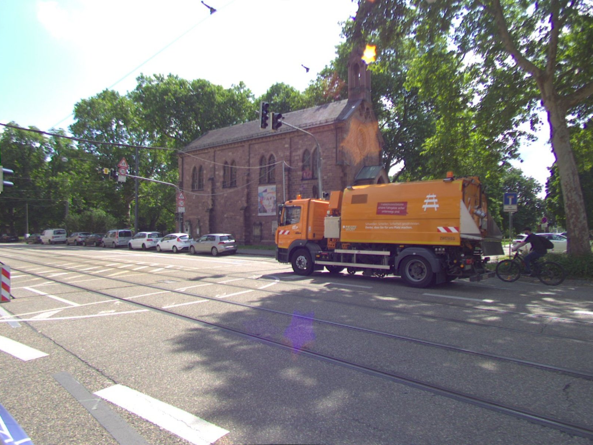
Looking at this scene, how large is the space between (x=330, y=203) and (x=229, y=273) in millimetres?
4226

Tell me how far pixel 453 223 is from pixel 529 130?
13.6 metres

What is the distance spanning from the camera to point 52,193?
64386 mm

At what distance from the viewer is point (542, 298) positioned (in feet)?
27.0

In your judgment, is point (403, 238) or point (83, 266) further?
point (83, 266)

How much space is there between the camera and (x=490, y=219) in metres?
9.15

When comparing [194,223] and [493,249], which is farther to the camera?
[194,223]

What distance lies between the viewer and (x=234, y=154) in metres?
34.5

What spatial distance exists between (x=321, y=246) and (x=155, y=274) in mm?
5560

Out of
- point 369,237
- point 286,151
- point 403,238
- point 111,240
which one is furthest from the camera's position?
point 111,240

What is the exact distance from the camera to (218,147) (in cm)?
3548

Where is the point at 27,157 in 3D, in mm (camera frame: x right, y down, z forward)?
(-46359, -10901, 62650)

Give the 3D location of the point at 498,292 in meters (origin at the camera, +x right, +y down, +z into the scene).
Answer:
(4.81, 1.62, 8.94)

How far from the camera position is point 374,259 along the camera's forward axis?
13207 mm

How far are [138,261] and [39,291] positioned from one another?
28.3 feet

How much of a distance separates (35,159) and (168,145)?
3005 centimetres

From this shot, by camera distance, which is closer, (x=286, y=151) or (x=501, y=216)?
(x=501, y=216)

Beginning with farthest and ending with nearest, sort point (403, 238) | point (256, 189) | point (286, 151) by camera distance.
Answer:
point (256, 189) → point (286, 151) → point (403, 238)

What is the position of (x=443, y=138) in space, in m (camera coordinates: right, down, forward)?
(7.53, -4.16, 19.12)

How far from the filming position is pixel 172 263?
651 inches

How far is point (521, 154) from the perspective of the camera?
619 inches

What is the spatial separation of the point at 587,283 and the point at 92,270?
16284 millimetres

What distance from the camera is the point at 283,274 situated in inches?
485
